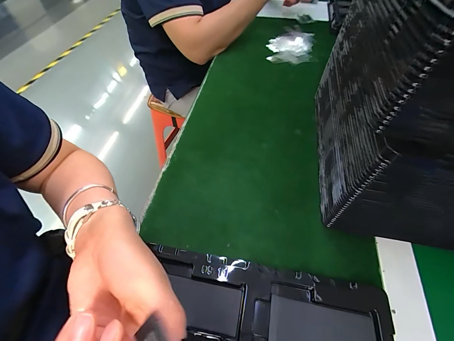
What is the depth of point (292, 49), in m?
0.599
